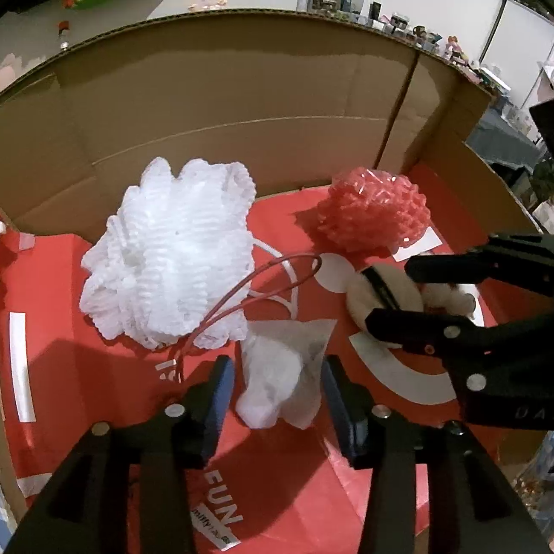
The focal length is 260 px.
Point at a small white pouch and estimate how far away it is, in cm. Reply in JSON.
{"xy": [283, 375], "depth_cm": 12.4}
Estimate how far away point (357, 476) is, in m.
0.114
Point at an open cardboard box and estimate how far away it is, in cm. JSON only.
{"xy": [200, 107], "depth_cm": 10.6}
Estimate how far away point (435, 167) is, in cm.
20.1
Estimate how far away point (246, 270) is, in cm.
11.3
